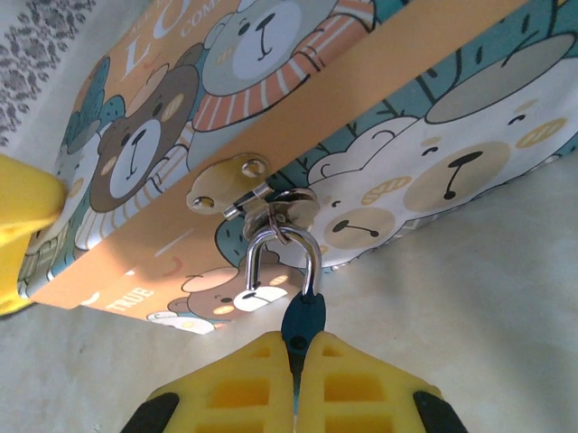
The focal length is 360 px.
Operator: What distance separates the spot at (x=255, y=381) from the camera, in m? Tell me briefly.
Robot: Estimated at 0.071 metres.
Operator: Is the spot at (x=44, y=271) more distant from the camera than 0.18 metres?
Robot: nope
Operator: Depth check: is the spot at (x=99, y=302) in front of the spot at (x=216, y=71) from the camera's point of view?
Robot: nope
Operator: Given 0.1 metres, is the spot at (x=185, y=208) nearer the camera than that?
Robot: yep
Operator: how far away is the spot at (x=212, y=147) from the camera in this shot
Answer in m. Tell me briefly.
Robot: It's 0.074 metres away.
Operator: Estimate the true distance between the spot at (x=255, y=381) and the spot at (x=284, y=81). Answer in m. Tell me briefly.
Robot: About 0.059 metres.
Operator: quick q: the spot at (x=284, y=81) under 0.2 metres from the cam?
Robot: yep
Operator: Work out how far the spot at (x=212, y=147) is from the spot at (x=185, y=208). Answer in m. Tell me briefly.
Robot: Approximately 0.019 metres.
